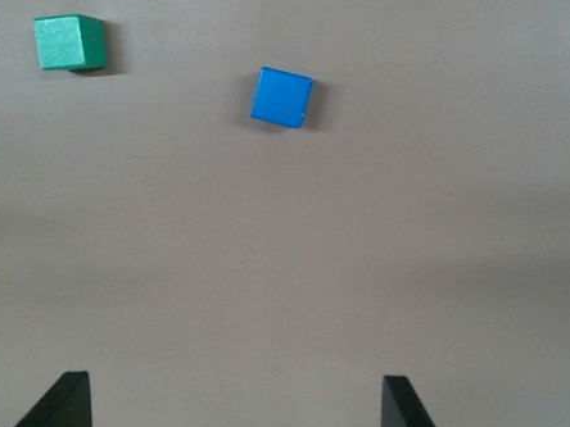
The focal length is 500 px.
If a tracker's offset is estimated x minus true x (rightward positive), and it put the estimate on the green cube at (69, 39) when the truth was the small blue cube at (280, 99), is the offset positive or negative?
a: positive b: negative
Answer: b
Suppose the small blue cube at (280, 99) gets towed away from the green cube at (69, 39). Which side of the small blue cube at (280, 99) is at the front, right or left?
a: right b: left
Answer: a
